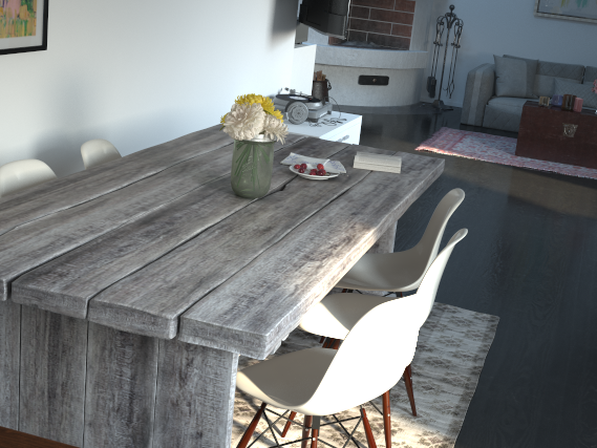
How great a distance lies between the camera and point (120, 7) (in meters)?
4.51

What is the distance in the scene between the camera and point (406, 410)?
3.55m

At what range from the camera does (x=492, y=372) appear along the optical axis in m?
3.98

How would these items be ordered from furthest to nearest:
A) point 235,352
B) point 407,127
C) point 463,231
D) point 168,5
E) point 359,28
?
1. point 359,28
2. point 407,127
3. point 168,5
4. point 463,231
5. point 235,352

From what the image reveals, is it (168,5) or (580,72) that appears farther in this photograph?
(580,72)

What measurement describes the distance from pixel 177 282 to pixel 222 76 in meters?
3.59

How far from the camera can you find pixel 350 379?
2.51 metres

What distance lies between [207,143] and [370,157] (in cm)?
73

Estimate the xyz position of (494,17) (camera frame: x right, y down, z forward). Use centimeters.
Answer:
(237, -250, 1110)

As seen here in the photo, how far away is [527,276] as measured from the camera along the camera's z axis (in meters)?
5.30

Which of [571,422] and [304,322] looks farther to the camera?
[571,422]

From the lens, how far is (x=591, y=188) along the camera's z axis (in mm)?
7743

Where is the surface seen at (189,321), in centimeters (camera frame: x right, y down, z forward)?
(-26, 23, 224)

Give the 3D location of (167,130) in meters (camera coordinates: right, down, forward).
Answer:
(-0.74, -0.53, 5.26)

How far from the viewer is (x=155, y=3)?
485 cm

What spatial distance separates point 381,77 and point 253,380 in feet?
27.5

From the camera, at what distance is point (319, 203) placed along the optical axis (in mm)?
3359

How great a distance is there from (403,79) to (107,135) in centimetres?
689

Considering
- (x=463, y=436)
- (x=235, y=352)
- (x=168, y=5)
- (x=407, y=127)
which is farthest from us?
(x=407, y=127)

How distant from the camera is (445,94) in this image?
1152 centimetres

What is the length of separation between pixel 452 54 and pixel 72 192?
8.67m

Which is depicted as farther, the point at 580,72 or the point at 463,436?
the point at 580,72

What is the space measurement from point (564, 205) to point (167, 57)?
11.4ft
